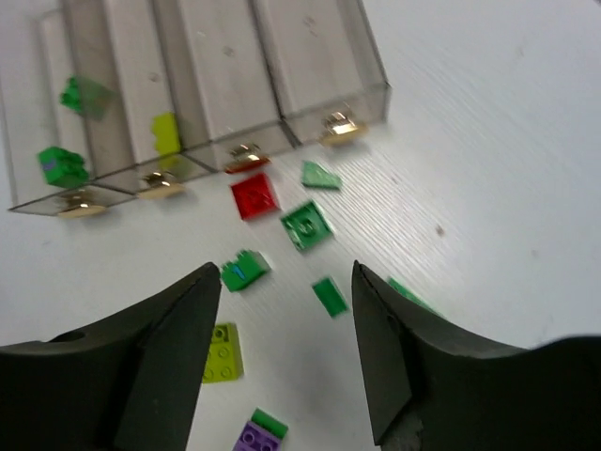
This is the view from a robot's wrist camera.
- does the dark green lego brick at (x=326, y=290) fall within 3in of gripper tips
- no
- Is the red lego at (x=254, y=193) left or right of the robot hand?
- Left, I think.
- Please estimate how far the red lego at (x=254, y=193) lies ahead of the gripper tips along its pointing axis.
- 14.3cm forward.
